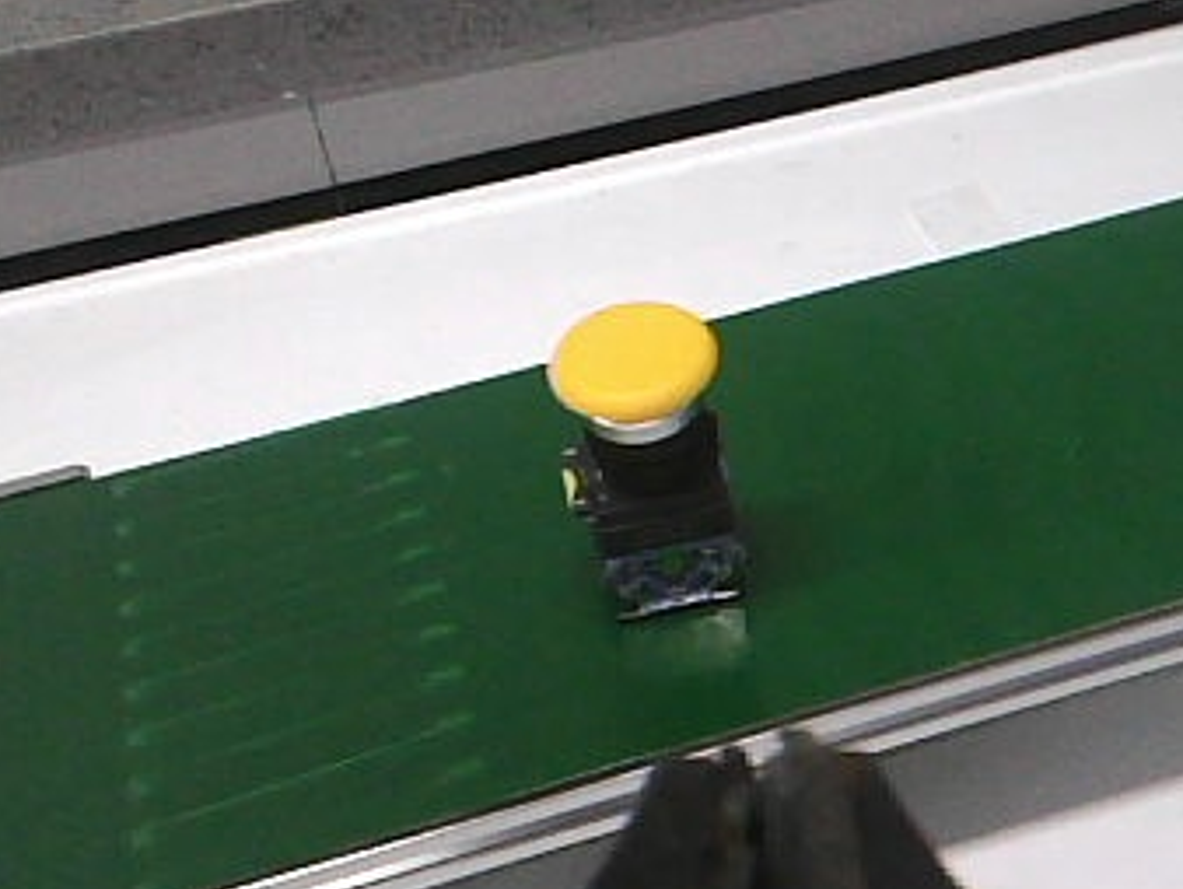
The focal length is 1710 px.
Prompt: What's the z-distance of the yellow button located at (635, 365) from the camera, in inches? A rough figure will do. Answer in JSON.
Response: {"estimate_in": 15}

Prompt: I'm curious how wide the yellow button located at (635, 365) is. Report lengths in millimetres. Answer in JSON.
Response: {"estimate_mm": 37}

